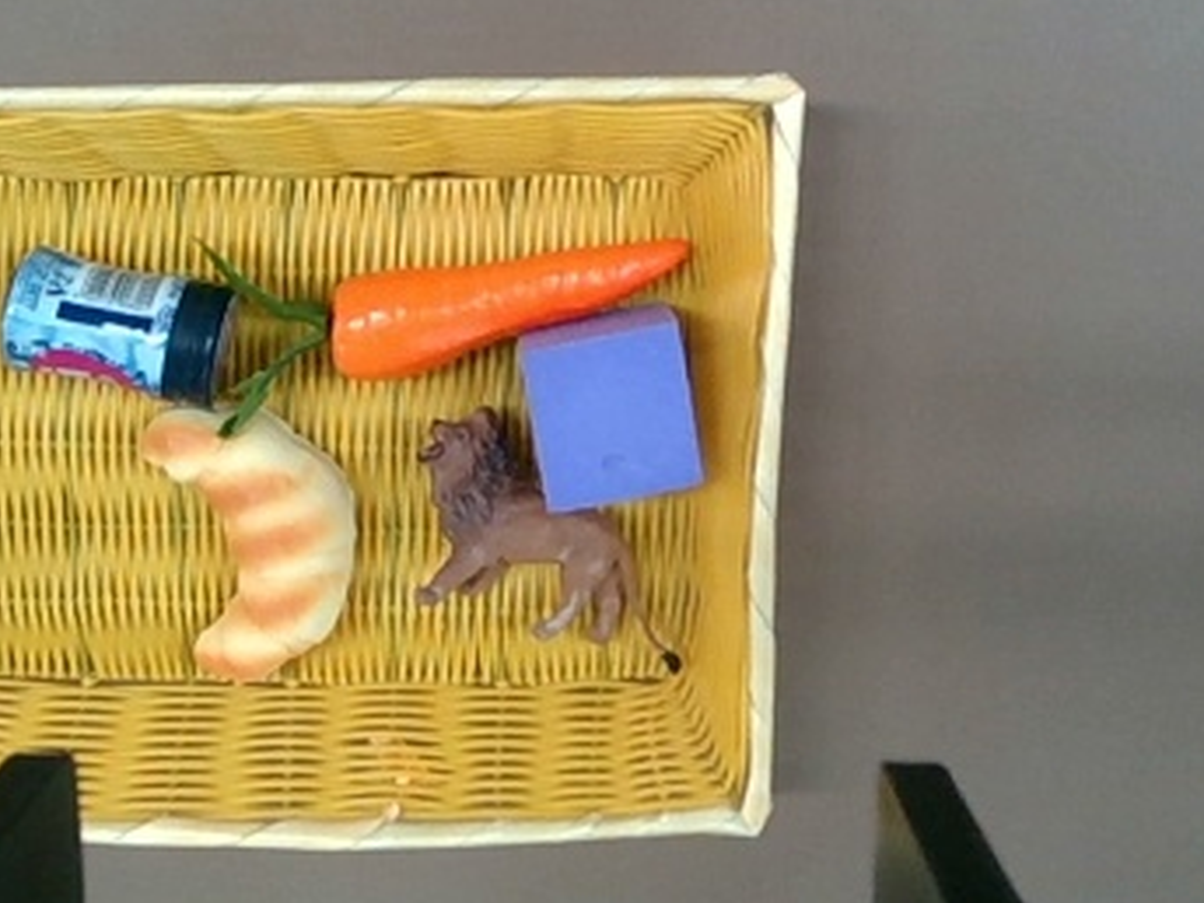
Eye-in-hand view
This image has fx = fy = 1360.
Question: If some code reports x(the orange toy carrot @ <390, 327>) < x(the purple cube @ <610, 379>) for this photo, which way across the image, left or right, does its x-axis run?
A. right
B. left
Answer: A. right

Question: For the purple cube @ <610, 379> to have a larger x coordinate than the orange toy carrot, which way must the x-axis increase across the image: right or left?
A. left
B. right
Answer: B. right

